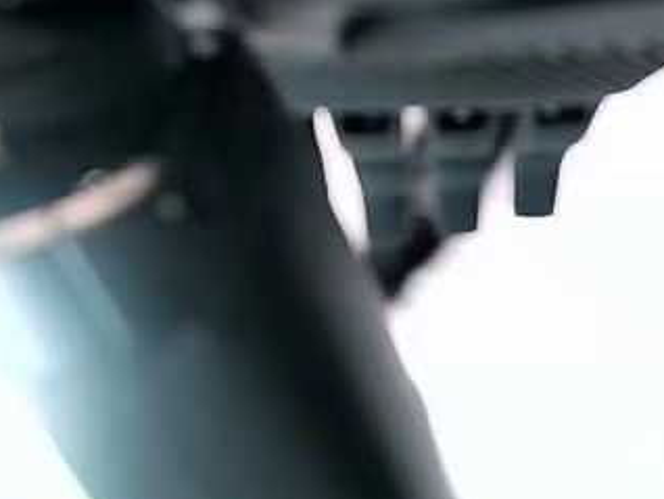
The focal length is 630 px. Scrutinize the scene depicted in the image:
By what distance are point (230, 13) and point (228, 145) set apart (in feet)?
0.04

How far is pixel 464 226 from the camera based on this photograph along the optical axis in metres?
0.16

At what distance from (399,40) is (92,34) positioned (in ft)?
0.09

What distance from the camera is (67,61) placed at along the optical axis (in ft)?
0.18

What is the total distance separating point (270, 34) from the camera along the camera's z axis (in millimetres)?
63

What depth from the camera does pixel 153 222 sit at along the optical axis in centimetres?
5.2

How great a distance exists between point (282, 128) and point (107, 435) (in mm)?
29

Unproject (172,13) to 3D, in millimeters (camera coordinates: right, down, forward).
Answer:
(-14, -21, 58)

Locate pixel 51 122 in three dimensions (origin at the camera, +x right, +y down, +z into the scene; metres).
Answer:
(-0.021, -0.010, 0.054)

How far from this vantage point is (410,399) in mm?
67

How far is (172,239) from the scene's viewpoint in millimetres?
53

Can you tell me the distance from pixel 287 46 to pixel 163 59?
1.4 centimetres

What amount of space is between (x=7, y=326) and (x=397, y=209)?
0.11m

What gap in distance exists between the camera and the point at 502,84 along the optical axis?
72 millimetres

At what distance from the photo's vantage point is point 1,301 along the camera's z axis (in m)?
0.05

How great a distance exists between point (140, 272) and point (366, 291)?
2.3 centimetres

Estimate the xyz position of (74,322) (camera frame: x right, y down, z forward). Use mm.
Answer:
(-19, 5, 53)

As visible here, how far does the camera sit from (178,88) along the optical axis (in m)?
0.05
